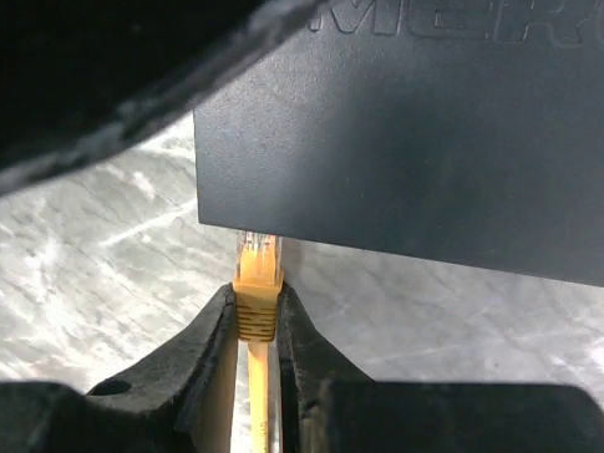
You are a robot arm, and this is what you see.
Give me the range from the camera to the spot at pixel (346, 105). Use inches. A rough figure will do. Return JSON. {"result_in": 4}
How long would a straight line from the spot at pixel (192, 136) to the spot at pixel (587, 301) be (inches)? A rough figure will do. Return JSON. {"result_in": 4}
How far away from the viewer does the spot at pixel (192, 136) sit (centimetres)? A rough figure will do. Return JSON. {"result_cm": 13}
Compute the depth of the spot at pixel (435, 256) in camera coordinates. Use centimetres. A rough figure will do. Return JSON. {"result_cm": 11}
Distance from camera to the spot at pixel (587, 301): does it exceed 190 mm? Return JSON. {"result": false}
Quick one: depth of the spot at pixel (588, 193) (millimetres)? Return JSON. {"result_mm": 93}
